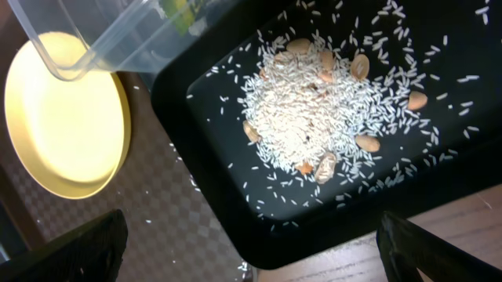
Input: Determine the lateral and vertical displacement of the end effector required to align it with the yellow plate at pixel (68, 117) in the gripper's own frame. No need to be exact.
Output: Shift 22 cm to the left and 3 cm down.
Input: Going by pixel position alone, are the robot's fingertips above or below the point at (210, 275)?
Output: The robot's fingertips appear above the point at (210, 275) in the picture.
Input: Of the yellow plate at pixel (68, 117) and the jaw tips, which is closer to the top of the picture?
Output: The yellow plate at pixel (68, 117) is nearer the top of the picture than the jaw tips.
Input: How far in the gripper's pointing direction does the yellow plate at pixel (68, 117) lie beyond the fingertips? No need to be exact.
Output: About 21 cm.
